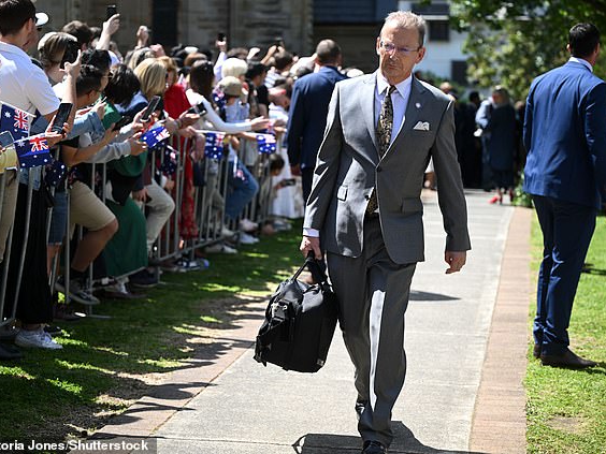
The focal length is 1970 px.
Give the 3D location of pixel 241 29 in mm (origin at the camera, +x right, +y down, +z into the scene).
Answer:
(-1595, -5103, 50813)

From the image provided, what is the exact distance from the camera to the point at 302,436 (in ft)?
32.6

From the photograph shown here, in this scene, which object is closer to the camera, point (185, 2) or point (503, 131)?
point (503, 131)

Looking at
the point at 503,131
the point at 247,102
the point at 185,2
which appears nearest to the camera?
the point at 247,102

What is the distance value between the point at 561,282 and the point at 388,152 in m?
3.80

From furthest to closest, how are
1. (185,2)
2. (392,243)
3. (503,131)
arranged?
(185,2) > (503,131) > (392,243)

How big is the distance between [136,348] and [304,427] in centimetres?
317

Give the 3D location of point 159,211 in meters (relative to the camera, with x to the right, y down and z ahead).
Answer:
(-1.23, -0.13, 16.92)

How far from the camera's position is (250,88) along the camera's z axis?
2288 centimetres

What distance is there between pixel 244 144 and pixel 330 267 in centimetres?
1272

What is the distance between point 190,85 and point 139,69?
3.21 metres

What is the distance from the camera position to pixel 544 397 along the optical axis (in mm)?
11625

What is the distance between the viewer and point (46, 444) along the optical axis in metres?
9.29

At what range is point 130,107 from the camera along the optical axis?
15.5 metres

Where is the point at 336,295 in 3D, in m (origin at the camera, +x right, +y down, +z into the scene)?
(0.17, 0.34, 9.79)

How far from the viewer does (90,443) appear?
30.9 feet

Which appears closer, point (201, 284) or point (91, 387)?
point (91, 387)

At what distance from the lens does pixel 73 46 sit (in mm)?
14114

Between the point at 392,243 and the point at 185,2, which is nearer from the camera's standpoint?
the point at 392,243

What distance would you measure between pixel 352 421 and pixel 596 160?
3036 mm

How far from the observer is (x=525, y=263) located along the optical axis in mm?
21373

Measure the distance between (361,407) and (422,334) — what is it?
4754mm

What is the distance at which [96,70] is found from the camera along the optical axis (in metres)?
13.5
